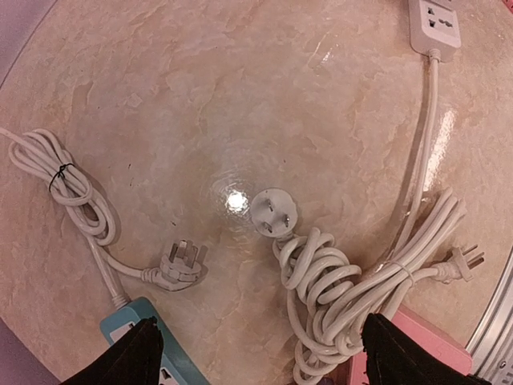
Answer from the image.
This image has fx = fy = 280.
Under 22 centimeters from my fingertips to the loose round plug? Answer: Yes.
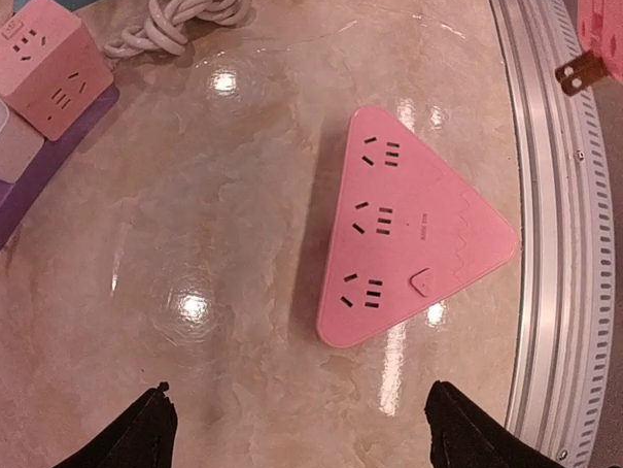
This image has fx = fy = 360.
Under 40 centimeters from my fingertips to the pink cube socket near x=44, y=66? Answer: Yes.
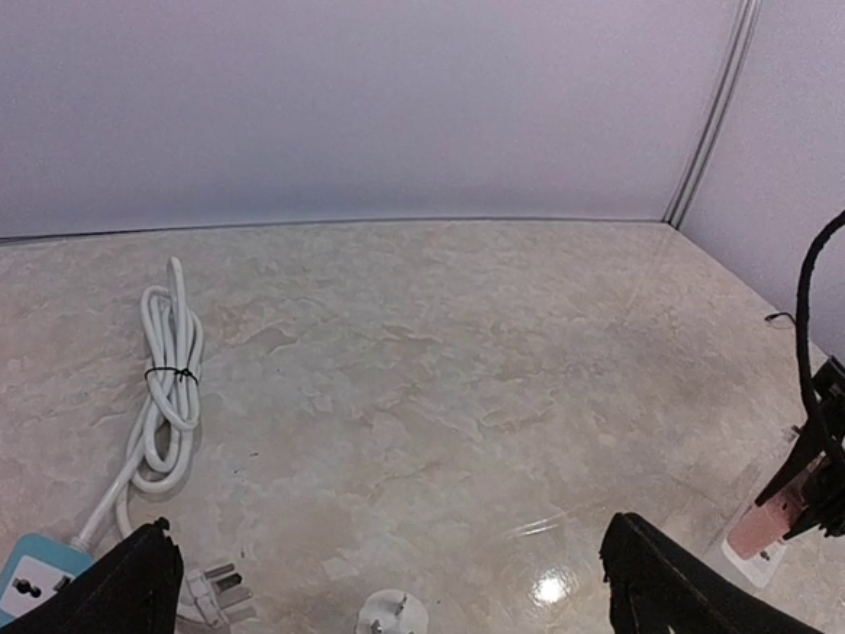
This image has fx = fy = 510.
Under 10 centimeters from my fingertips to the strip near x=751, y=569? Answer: No.
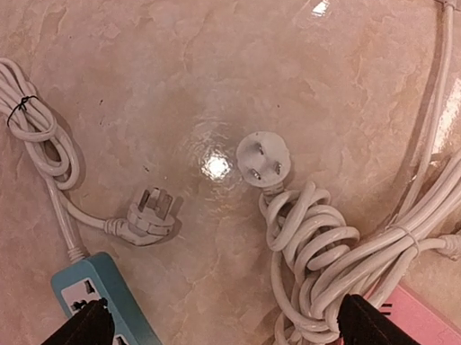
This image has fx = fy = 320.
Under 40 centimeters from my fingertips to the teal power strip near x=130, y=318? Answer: Yes.
